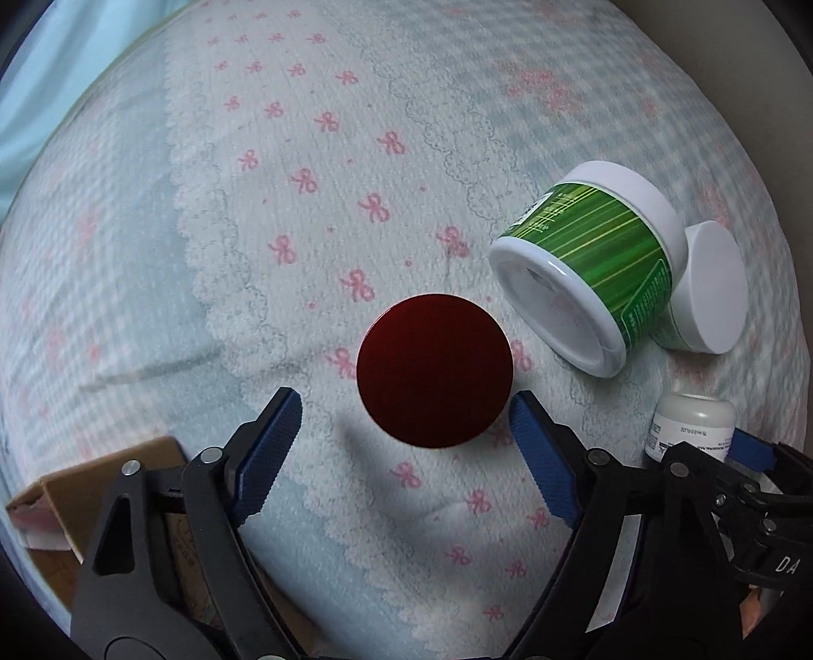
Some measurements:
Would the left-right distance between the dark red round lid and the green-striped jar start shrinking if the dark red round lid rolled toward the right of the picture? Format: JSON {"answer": "yes"}
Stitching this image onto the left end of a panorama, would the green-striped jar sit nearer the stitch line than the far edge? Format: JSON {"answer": "yes"}
